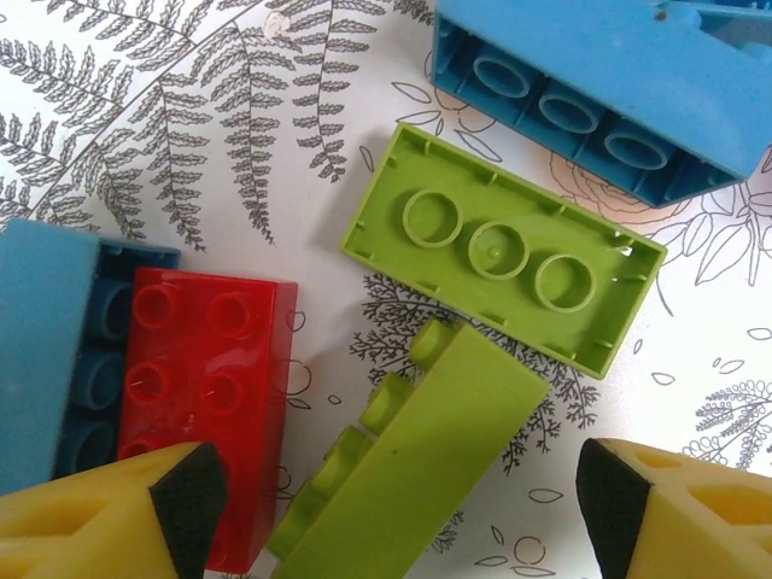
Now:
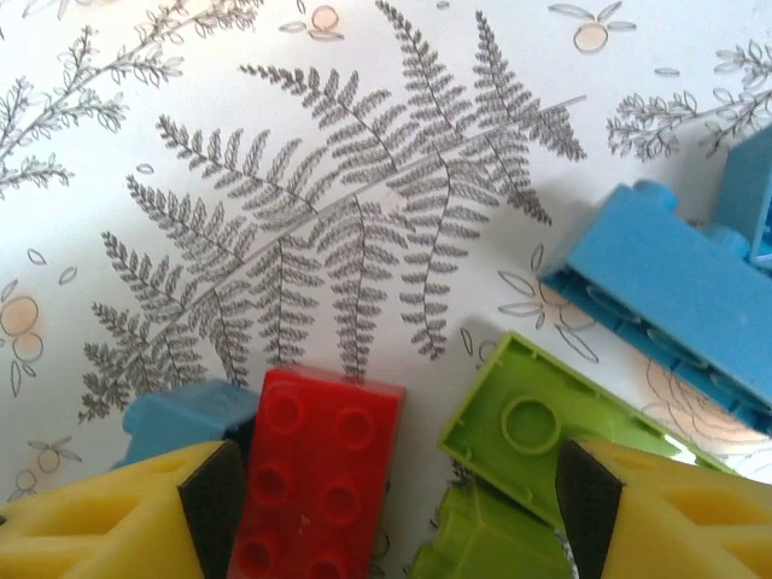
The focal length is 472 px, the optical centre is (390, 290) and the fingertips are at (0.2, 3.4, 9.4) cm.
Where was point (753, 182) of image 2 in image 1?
out of view
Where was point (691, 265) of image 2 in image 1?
out of view
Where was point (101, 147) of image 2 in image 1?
out of view
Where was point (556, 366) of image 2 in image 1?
[451, 152]
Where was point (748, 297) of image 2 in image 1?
[622, 20]
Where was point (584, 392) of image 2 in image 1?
[485, 182]
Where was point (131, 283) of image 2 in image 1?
[2, 148]
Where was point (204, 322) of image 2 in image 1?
[89, 178]
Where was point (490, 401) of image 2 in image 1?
[389, 199]
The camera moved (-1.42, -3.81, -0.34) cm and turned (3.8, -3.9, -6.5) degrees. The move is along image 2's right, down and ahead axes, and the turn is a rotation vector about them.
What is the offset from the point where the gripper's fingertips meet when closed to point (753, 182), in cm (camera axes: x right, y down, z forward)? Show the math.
In image 1: out of view, so can't triangulate
Depth by eye ≈ 9.7 cm
Right of the camera = (x − centre x) × depth / focal length = (753 − 390) × 9.7 / 472 = 7.5 cm
Down from the camera = (y − centre y) × depth / focal length = (182 − 290) × 9.7 / 472 = -2.2 cm
Offset = (right, down, depth) − fingertips = (7.5, -2.2, 9.7) − (0.2, 3.4, 9.4) = (7.3, -5.6, 0.3) cm
Between the fingers? no
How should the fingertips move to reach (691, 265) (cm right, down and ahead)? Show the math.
In image 1: out of view, so can't triangulate
Depth by eye ≈ 8.7 cm
Right of the camera = (x − centre x) × depth / focal length = (691 − 390) × 8.7 / 472 = 5.5 cm
Down from the camera = (y − centre y) × depth / focal length = (265 − 290) × 8.7 / 472 = -0.5 cm
Offset = (right, down, depth) − fingertips = (5.5, -0.5, 8.7) − (0.2, 3.4, 9.4) = (5.3, -3.9, -0.7) cm
Between the fingers? no
